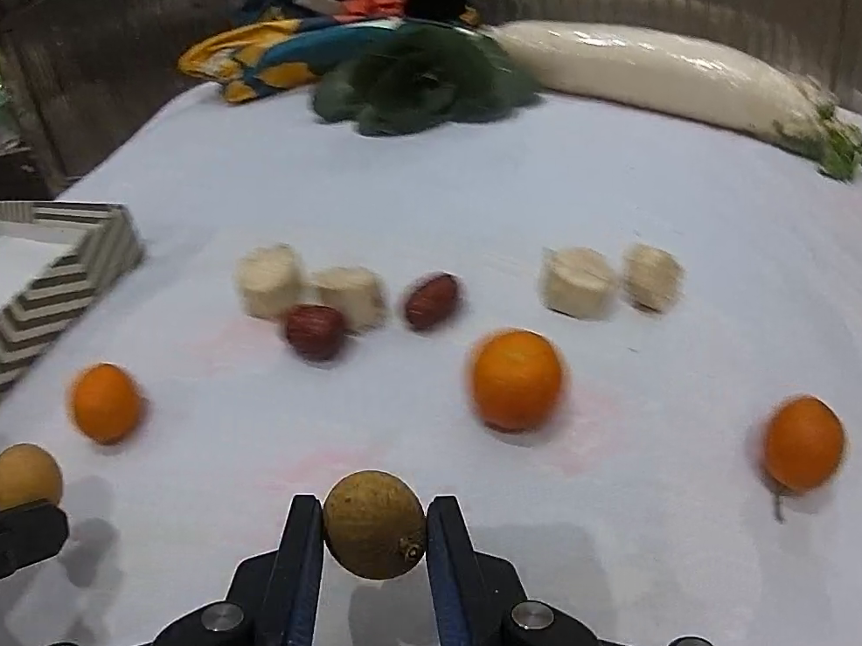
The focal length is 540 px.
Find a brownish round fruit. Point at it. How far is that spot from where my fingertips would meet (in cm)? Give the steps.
Where the fingertips would meet: at (368, 526), depth ≈ 12.9 cm
Brownish round fruit: at (373, 536), depth ≈ 11.1 cm
Ahead = object depth − fingertip depth = 11.1 − 12.9 = -1.8 cm
Right of the fingertips ≈ 0.1 cm
Down from the fingertips ≈ -0.3 cm
Total distance = √(ahead² + right² + down²) = √((-1.8)² + 0.1² + (-0.3)²) = 1.8 cm
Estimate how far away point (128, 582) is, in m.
0.16
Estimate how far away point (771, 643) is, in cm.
11.0
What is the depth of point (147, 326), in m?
0.26
